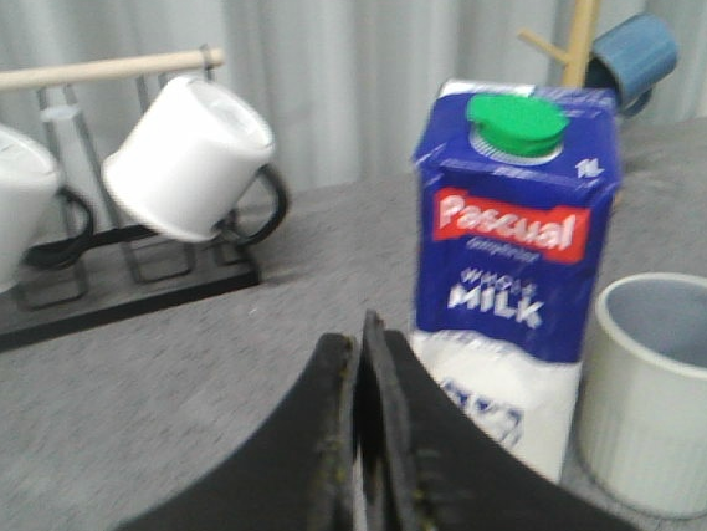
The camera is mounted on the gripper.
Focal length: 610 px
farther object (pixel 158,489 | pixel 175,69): pixel 175,69
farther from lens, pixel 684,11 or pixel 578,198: pixel 684,11
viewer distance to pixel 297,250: 54.7 cm
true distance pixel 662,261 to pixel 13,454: 49.6 cm
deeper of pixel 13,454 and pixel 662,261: pixel 662,261
